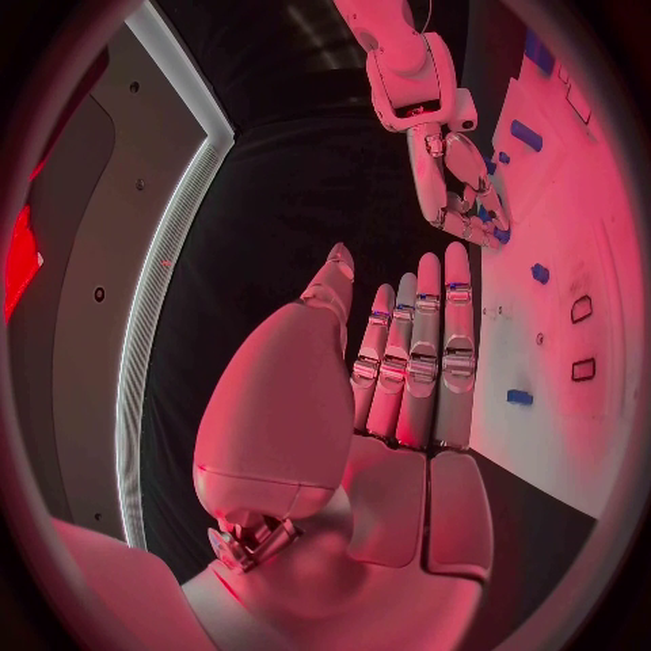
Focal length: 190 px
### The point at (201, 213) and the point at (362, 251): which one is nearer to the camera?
That would be the point at (362, 251).

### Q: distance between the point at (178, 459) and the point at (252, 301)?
Roughly 0.851 metres in a straight line.

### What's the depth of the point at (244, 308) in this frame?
Approximately 0.766 metres.

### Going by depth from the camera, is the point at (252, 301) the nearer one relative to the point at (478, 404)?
Nope

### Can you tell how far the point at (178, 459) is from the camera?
Looks like 0.720 metres.

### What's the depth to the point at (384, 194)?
It's about 0.686 metres away.

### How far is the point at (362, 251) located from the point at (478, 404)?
About 0.572 metres.

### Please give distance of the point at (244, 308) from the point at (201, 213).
My estimate is 0.853 metres.

